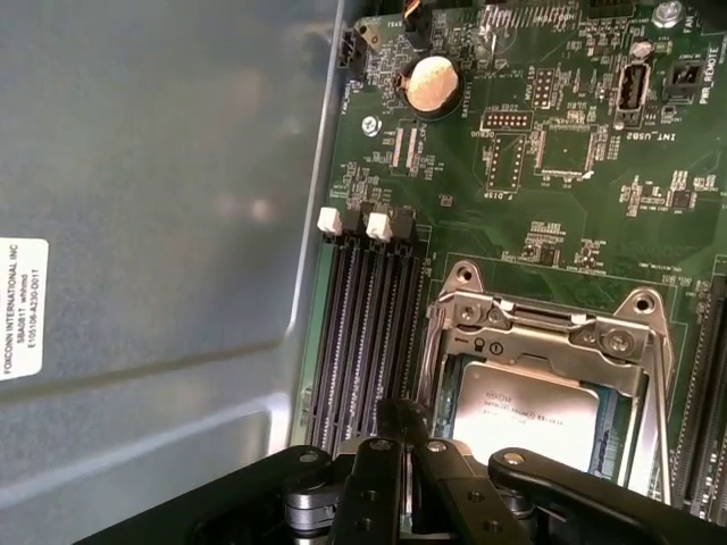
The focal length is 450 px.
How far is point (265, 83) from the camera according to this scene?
0.148m

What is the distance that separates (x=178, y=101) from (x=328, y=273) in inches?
3.25

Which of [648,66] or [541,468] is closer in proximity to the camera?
[541,468]

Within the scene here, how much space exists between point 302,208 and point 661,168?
0.399 ft

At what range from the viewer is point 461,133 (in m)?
0.159

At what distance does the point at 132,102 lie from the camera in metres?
0.108

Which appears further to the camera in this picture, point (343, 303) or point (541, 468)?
point (343, 303)

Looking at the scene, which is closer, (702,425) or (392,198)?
(702,425)

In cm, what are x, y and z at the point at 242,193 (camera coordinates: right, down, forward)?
(-4.0, -2.8, 14.6)

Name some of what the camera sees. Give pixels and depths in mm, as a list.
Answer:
- cpu (525,411): 142 mm
- motherboard (534,149): 149 mm

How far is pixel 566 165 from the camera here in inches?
5.69

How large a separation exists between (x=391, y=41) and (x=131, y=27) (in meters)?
0.099

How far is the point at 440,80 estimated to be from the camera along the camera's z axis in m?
0.157

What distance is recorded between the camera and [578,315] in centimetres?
13.9

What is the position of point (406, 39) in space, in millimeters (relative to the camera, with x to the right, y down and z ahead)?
(16, -91, 169)

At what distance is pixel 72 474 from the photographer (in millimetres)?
111

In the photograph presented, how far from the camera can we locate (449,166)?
162 mm

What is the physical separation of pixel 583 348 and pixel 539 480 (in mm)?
53
